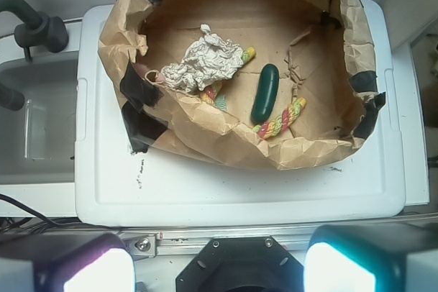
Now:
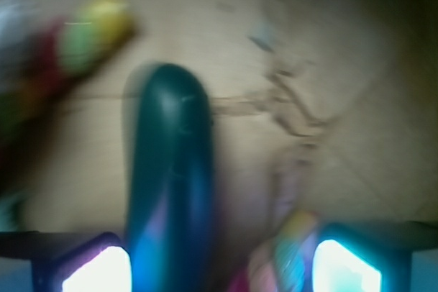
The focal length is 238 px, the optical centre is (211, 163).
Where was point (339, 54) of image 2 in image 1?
[305, 64]
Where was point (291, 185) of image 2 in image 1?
[295, 94]
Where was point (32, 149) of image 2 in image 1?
[226, 85]
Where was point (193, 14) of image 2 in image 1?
[270, 54]
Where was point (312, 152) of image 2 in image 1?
[299, 86]
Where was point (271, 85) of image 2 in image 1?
[289, 71]
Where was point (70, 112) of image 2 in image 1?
[237, 76]
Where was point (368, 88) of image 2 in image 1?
[313, 72]
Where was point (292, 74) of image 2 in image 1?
[294, 68]
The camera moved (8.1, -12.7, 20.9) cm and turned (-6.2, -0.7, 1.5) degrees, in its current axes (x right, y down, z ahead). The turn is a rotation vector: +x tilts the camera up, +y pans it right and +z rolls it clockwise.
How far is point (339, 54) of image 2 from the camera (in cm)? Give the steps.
In image 1: (305, 64)
Lens distortion: too large to triangulate
Estimated depth ~ 7.0 cm
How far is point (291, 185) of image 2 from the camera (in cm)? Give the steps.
In image 1: (295, 94)
Lens distortion: small
With the camera's turn undone = (295, 94) rotated by (6.2, 0.7, -1.5) degrees = (299, 62)
Parallax in y = 62 - 185 = -123 px
Pixels from centre = 62 - 163 = -101 px
Depth = (focal length * move down - pixels from centre * move ahead) / parallax = (238 * (-12.7) - (-101) * 20.9) / (-123) = (-3022.6 - (-2110.9)) / (-123) = -911.7 / (-123) = 7.4 cm
